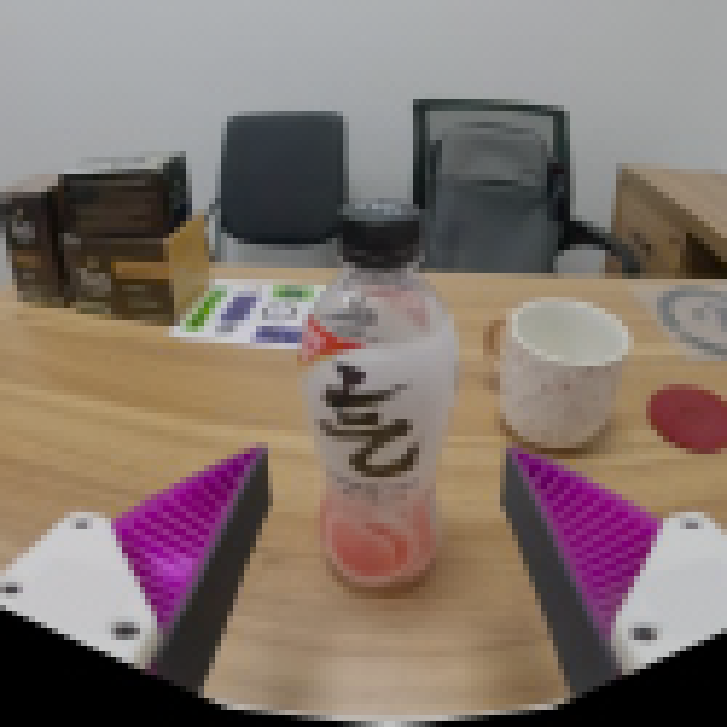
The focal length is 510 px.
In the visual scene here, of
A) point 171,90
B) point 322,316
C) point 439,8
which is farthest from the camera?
point 171,90

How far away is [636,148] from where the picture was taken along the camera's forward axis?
147.9 cm

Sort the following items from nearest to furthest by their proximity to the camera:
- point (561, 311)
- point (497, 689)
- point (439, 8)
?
point (497, 689) < point (561, 311) < point (439, 8)

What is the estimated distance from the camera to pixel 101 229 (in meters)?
0.47

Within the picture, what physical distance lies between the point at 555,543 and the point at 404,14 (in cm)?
164.2

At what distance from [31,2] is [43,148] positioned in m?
0.62

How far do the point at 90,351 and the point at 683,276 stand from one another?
1080mm

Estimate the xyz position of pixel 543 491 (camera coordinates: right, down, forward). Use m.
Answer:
(0.050, 0.038, 0.136)

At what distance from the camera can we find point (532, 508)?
129 mm

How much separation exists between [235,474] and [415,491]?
10.4cm

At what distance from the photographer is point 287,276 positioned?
0.62 meters

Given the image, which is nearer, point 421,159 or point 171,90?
point 421,159

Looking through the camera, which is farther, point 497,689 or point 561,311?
point 561,311

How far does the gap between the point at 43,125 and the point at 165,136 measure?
0.59 metres

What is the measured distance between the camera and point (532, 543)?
12.7 cm

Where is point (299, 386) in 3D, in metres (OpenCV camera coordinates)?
(-0.055, 0.021, 0.437)

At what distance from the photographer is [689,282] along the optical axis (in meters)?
0.59

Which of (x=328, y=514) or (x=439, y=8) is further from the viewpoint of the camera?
(x=439, y=8)

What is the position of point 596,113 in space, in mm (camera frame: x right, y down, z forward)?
(787, -813, 1430)

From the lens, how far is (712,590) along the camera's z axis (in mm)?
71

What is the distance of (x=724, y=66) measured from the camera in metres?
1.13

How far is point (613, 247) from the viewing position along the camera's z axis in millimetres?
1053

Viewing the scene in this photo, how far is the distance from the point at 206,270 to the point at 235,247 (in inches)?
47.09
